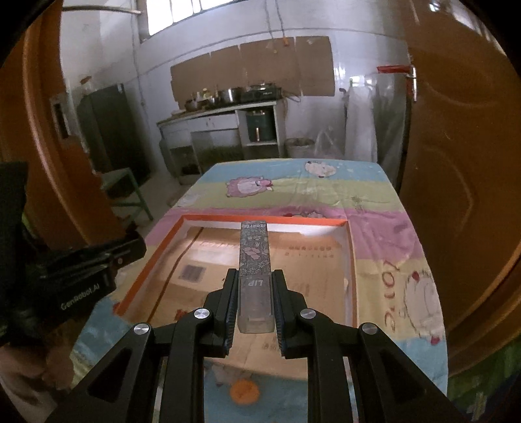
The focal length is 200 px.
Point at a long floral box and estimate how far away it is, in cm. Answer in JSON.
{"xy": [254, 260], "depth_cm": 12.5}
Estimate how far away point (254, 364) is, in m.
0.180
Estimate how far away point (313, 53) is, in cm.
135.4
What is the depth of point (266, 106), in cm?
148.9
